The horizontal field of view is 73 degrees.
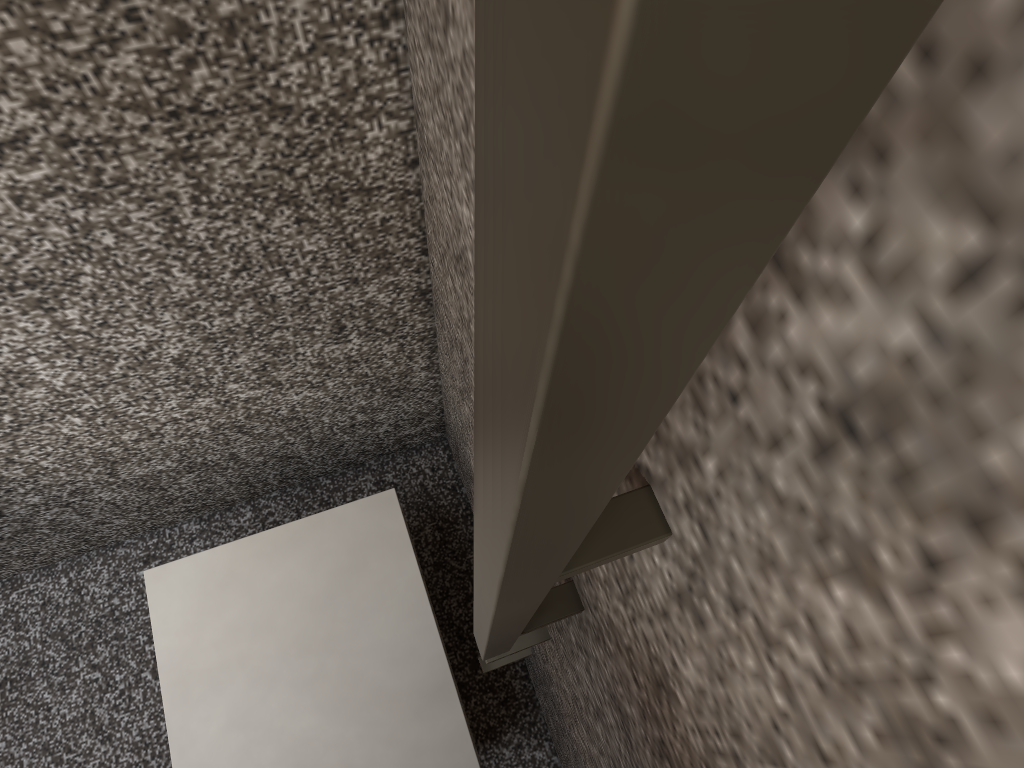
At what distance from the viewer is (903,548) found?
0.230 meters

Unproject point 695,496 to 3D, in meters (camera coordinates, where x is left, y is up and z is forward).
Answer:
(-0.102, -0.062, 0.383)

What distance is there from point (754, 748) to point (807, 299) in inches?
11.95

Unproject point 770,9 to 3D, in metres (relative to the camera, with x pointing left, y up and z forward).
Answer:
(-0.024, 0.035, 0.065)

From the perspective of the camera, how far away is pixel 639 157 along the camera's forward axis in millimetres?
78

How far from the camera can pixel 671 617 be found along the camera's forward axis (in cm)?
48.8

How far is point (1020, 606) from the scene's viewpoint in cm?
19.0

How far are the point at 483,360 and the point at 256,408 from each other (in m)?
1.320

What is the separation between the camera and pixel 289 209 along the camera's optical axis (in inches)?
37.10

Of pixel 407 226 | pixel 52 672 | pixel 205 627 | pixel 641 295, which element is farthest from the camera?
pixel 52 672

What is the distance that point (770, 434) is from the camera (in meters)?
0.288

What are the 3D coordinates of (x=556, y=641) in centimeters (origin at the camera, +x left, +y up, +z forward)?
(-6.9, -39.8, 106.8)

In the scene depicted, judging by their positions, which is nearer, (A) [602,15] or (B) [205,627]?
(A) [602,15]

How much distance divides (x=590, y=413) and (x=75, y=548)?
1.930 meters

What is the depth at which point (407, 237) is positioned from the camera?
1.086 meters

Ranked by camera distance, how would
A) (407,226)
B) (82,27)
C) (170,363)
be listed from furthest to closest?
(170,363) → (407,226) → (82,27)

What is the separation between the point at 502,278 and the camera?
0.132 metres

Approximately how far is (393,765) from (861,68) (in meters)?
1.362

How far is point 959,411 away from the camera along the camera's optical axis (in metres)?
0.190

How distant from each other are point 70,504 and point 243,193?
0.982 metres

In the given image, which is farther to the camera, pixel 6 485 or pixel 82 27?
pixel 6 485

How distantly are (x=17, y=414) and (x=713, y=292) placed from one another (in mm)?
1322

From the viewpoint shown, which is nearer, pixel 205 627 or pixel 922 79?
pixel 922 79
